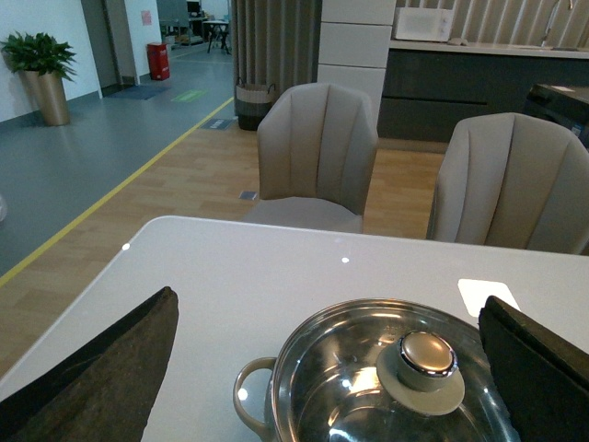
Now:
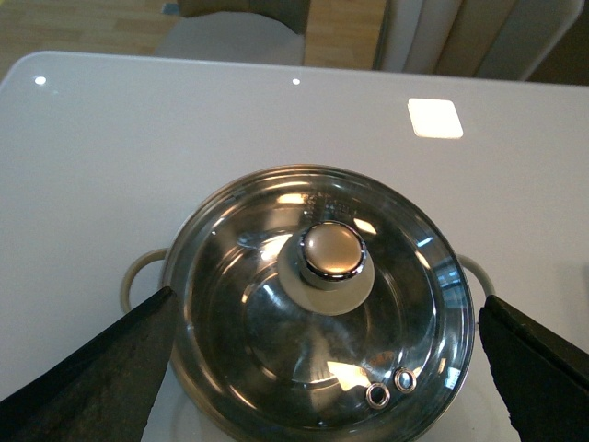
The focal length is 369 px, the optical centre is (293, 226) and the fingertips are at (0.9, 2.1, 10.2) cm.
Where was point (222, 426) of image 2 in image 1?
out of view
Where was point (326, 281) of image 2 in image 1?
[424, 376]
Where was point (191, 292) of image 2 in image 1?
[293, 403]
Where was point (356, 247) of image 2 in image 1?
[447, 352]
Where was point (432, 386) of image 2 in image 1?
out of view
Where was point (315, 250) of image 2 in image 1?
[412, 350]
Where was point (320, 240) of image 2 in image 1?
[416, 343]
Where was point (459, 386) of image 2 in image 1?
out of view
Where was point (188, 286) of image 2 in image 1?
[290, 397]
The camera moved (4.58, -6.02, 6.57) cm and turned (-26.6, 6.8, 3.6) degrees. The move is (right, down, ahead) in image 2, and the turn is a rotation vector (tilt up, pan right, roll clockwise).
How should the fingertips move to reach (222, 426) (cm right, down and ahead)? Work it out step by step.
In image 1: out of view, so can't triangulate
Estimated depth ~ 25.5 cm
Right of the camera ~ -5.0 cm
Down from the camera ~ 14.0 cm
From the fingertips = (right, down, depth) - fingertips = (-5.0, 14.0, 25.5) - (0.9, 2.1, 10.2) = (-5.9, 11.9, 15.3) cm
Between the fingers? no
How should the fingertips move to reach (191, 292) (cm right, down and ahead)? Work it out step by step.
In image 1: (293, 403)
Lens distortion: small
Corrected for the turn = (293, 403) rotated by (26.6, -6.8, -3.6) degrees = (255, 221)
Disparity in y = 221 - 292 = -71 px
Pixels from centre = 221 - 226 = -5 px
Depth = (focal length * move down - pixels from centre * move ahead) / disparity = (369 * (-6.02) - (-5) * 6.57) / (-71) = (-2221.38 - (-32.85)) / (-71) = -2188.53 / (-71) = 30.8 cm
Right of the camera = (x - centre x) * depth / focal length = (191 - 293) * 30.8 / 369 = -8.5 cm
Down from the camera = (y - centre y) * depth / focal length = (292 - 226) * 30.8 / 369 = 5.5 cm
From the fingertips = (right, down, depth) - fingertips = (-8.5, 5.5, 30.8) - (0.9, 2.1, 10.2) = (-9.4, 3.4, 20.6) cm
Between the fingers? no
